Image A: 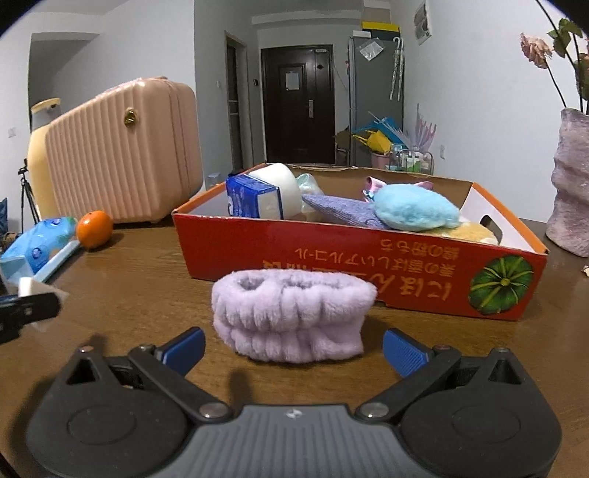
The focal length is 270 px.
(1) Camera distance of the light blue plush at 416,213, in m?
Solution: Close to 0.216 m.
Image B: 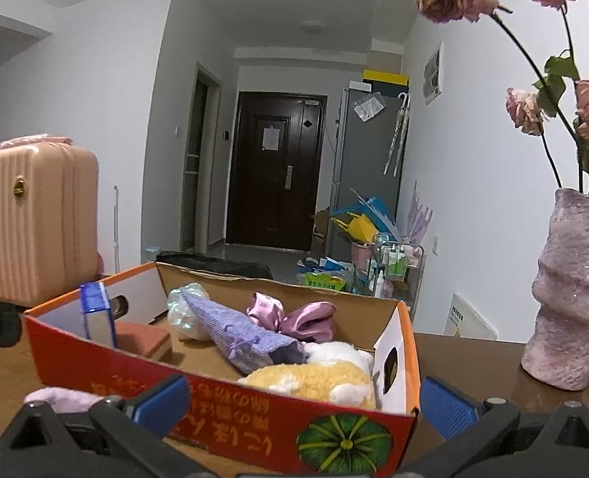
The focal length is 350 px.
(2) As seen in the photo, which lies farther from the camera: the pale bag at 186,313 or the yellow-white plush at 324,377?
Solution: The pale bag is further away.
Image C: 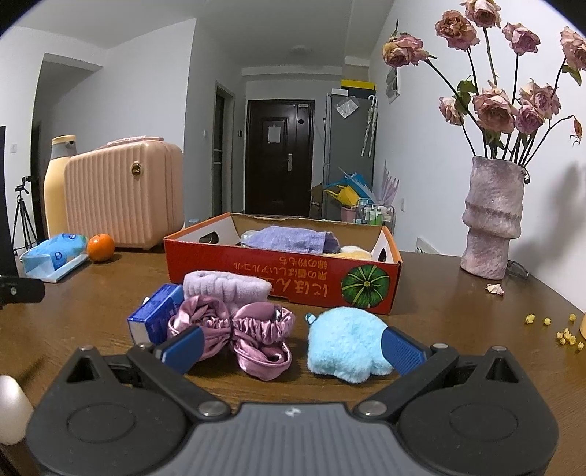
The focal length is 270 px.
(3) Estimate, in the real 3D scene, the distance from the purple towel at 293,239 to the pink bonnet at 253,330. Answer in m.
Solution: 0.198 m
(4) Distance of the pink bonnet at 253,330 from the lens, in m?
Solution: Roughly 0.242 m from the viewpoint.
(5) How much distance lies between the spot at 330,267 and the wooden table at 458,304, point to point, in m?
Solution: Estimated: 0.220 m.
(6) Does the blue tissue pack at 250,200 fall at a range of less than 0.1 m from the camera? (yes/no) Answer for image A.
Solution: no
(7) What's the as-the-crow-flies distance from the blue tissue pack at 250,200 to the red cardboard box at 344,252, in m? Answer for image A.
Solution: 0.088 m
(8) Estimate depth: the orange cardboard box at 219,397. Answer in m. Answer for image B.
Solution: It's roughly 0.202 m from the lens.
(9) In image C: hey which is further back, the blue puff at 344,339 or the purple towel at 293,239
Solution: The purple towel.
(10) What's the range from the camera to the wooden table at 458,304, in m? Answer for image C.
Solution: Roughly 0.362 m.
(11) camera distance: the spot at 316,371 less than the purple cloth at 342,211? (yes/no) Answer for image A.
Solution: yes
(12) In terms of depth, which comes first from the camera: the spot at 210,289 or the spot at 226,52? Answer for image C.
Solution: Should be the spot at 210,289.
